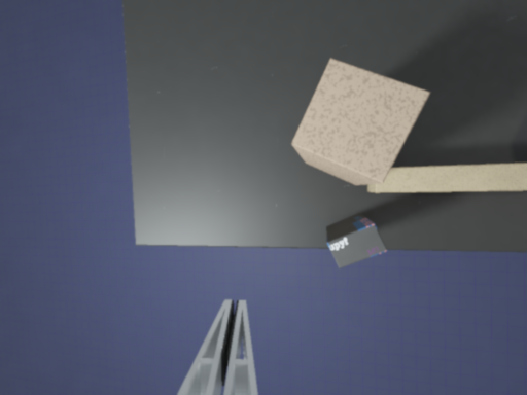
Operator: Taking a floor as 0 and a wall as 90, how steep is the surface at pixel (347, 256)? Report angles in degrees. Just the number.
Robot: 0
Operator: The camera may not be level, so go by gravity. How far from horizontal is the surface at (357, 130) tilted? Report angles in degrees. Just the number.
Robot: 0
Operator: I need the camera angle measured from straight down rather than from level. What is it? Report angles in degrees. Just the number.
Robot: 14
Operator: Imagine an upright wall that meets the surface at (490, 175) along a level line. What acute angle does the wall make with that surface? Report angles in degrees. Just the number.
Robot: 90
